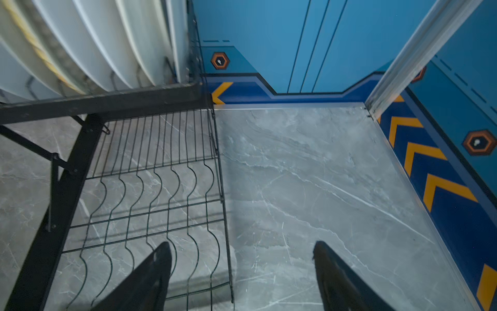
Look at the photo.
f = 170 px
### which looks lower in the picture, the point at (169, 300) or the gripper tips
the point at (169, 300)

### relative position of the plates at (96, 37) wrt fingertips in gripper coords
left 4.1 inches; up 3.9 inches; forward 3.4 inches

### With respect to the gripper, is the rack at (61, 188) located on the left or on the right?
left

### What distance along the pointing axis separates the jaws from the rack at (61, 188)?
roughly 7.6 inches

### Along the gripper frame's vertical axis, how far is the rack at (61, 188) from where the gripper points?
down 4.3 inches

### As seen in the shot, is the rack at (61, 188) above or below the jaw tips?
above

